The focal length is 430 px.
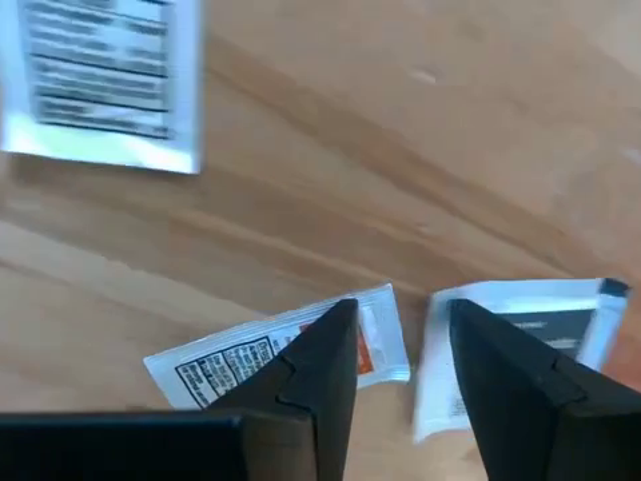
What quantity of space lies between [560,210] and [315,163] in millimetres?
62

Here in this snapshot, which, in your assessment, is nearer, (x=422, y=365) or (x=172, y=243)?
(x=172, y=243)

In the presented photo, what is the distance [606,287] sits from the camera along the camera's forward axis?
0.380 ft

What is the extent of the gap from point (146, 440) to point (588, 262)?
0.378 feet

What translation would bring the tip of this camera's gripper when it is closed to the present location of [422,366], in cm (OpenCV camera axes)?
(0.8, 2.0, 2.2)

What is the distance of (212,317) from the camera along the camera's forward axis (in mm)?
119

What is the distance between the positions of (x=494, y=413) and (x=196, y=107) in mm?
82

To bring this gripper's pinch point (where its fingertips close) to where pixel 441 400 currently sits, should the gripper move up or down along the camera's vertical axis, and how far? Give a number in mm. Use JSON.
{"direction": "down", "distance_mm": 33}

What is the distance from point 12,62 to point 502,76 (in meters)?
0.094

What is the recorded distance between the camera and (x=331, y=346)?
78 millimetres

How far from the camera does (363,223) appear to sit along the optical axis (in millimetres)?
105

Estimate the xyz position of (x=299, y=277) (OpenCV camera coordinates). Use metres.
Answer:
(-0.005, 0.009, 0.113)

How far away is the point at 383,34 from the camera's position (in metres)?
0.083

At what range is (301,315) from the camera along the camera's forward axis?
0.386 ft

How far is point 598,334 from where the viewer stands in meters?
0.125

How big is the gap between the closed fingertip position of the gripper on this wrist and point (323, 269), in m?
0.025

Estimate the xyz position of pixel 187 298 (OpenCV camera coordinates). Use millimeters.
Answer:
(-34, 15, 116)

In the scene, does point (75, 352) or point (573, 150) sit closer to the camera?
point (573, 150)

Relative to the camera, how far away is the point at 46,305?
0.117 metres

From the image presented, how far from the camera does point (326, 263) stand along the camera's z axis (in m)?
0.111

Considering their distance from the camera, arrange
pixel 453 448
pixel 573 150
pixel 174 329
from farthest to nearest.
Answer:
pixel 453 448, pixel 174 329, pixel 573 150

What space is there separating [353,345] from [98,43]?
0.249 feet

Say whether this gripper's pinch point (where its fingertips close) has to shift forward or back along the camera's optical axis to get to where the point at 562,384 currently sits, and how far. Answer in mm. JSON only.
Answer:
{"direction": "back", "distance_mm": 47}

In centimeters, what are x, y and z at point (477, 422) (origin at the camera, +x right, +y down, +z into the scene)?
(3.2, 3.7, 8.4)

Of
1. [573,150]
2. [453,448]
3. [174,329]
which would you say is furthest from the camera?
[453,448]
